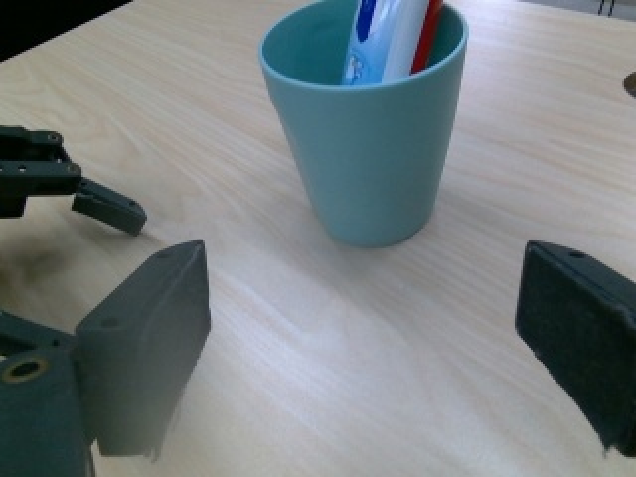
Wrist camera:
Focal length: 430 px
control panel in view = no
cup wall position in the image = x=372, y=150
